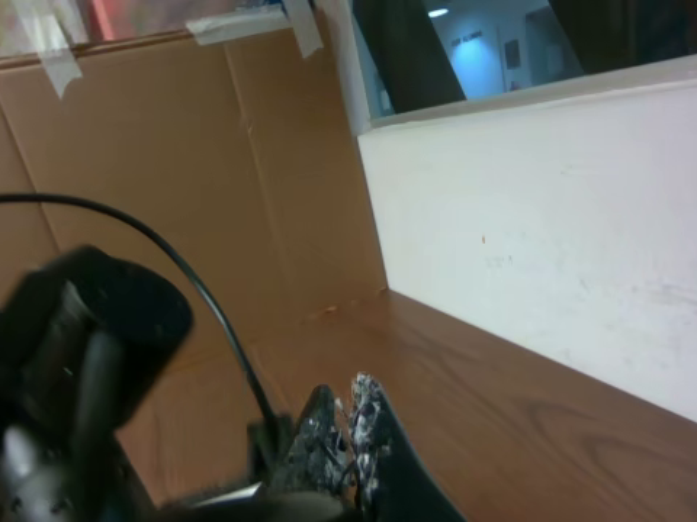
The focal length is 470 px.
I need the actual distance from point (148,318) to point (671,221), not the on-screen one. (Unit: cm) Around 49.3 centimeters, point to point.
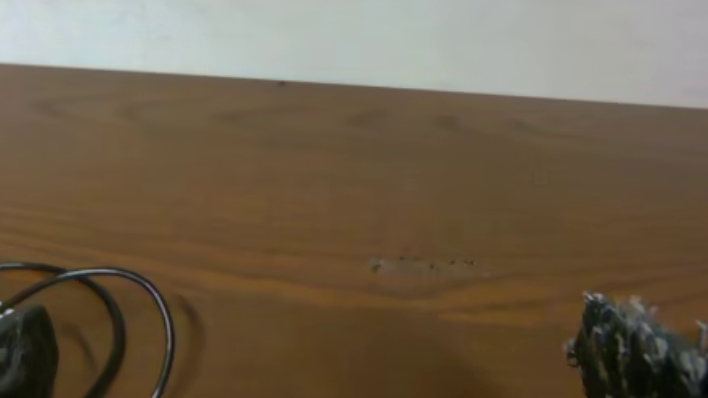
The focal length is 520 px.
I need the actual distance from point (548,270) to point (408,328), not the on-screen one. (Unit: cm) Around 11.6 centimeters, point to point.
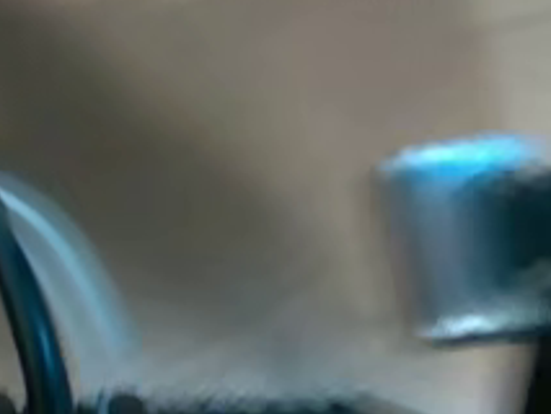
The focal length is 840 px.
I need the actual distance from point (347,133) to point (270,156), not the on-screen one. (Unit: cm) Around 10.1 centimeters, point to point.
